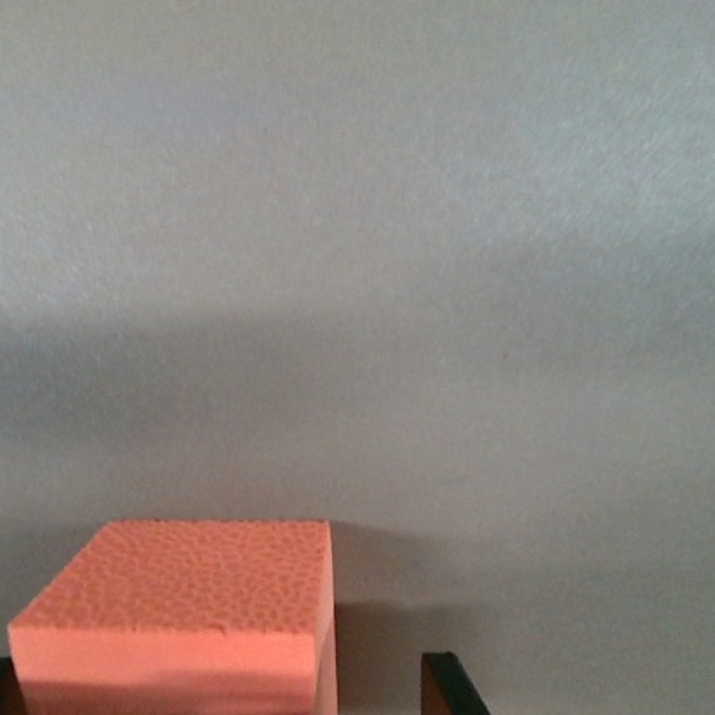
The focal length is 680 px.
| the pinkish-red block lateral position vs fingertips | left: 0.7 centimeters |
